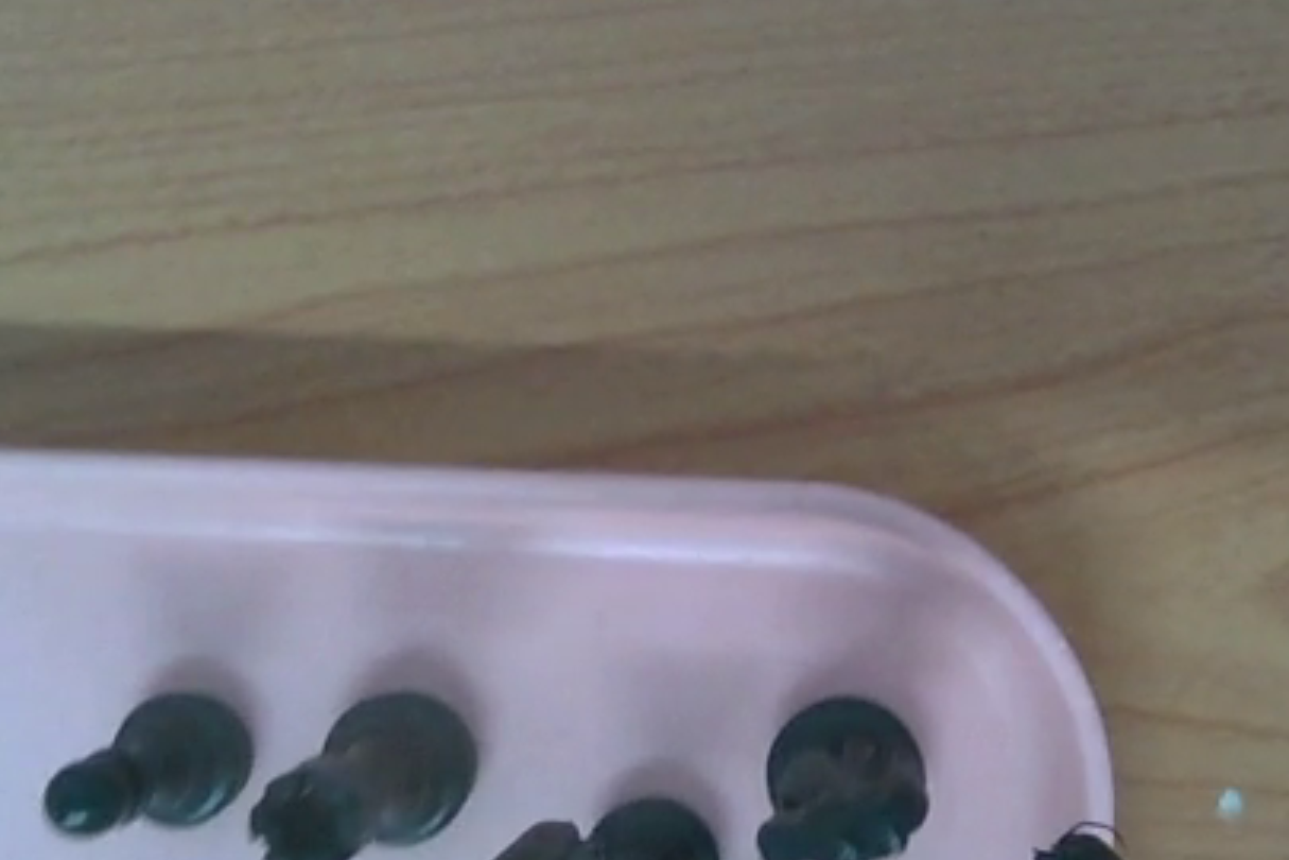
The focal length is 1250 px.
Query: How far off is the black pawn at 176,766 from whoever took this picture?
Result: The depth is 13.9 cm.
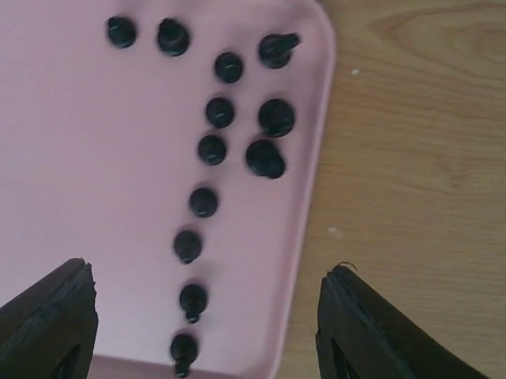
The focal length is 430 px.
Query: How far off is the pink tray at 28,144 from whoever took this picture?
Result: The depth is 22.2 cm.
